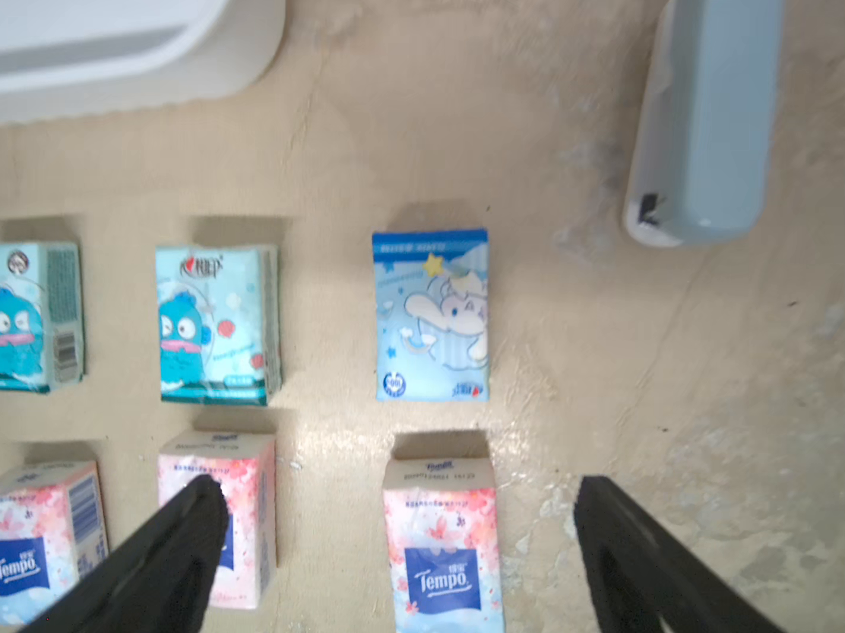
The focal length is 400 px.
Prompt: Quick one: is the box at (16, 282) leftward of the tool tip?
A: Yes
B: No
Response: A

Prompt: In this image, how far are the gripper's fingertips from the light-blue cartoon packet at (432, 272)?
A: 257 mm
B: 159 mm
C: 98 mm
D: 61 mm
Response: C

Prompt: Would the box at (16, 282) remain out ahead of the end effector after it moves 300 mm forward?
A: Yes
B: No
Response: B

